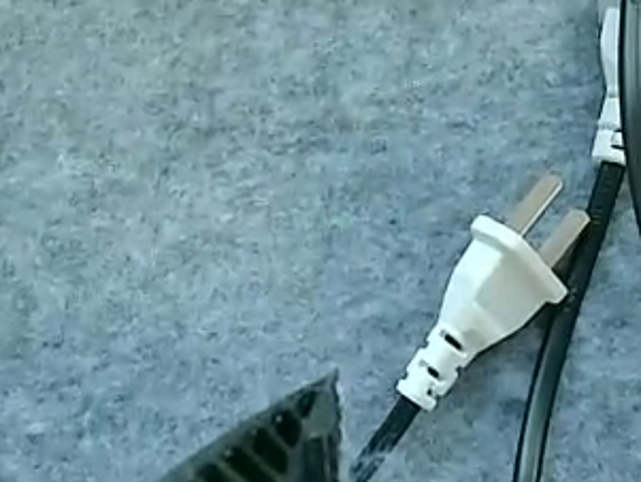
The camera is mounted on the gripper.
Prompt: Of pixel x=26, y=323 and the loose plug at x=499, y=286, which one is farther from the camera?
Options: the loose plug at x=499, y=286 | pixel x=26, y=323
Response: pixel x=26, y=323

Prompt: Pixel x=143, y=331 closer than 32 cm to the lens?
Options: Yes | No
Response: Yes

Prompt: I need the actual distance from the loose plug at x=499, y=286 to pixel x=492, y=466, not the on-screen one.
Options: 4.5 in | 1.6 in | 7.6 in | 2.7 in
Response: 1.6 in

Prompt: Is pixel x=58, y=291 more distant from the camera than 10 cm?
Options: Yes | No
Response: Yes

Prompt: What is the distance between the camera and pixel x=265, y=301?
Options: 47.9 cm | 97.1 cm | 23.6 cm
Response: 23.6 cm

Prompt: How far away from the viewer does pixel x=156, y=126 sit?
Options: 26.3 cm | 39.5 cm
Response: 26.3 cm

